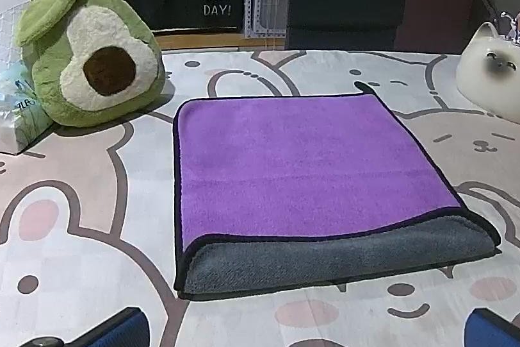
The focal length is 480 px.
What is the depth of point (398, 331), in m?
0.365
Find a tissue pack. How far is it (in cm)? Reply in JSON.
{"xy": [1, 111], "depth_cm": 47.2}
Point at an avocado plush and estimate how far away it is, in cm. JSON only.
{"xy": [91, 60], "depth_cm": 52.2}
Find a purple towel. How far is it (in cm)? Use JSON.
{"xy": [302, 169], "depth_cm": 52.0}
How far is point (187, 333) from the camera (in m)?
0.345
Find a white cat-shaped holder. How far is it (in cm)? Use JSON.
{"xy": [510, 79], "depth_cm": 64.6}
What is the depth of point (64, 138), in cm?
54.0
